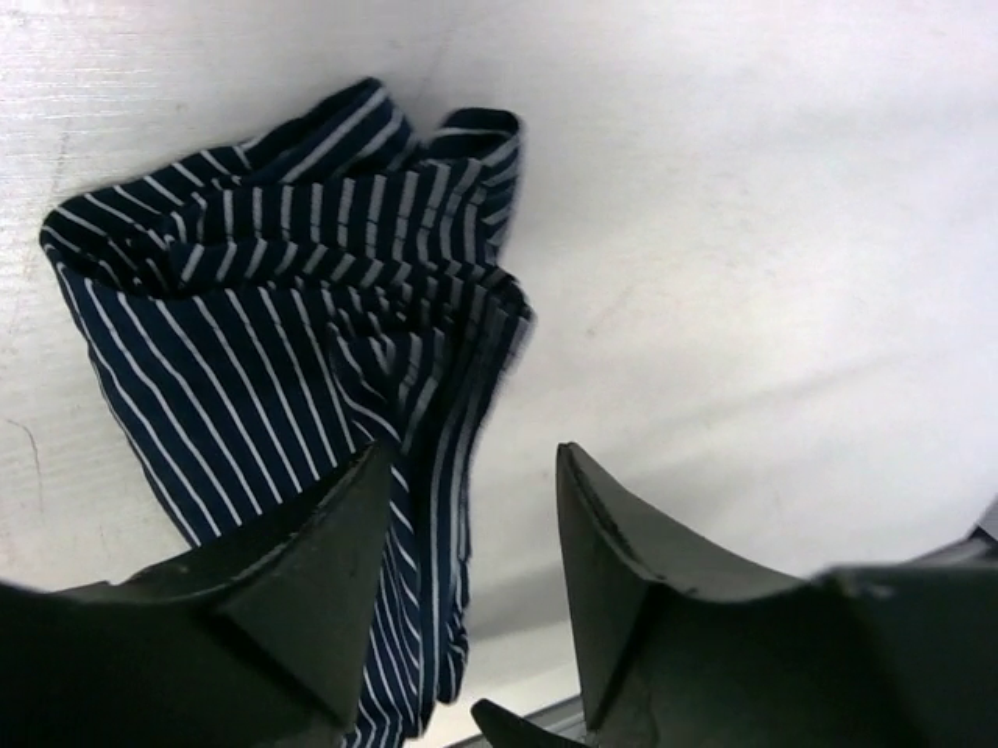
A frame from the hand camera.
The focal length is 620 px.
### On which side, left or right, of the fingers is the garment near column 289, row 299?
Left.

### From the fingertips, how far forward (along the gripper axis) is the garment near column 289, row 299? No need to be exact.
~2 cm.

